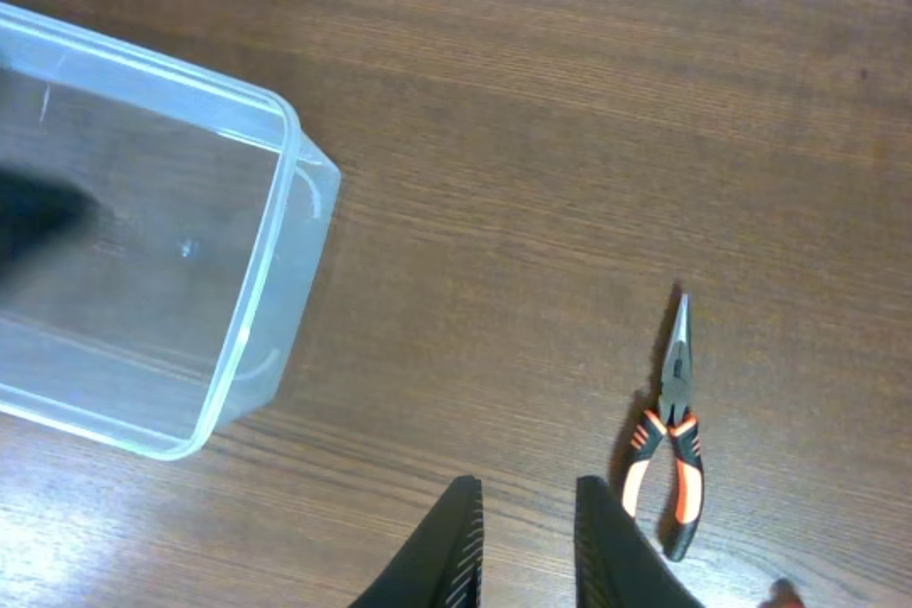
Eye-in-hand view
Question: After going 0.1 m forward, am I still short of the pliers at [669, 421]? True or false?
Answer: True.

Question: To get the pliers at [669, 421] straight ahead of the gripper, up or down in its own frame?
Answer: Down.

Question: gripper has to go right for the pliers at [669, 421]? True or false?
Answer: True.

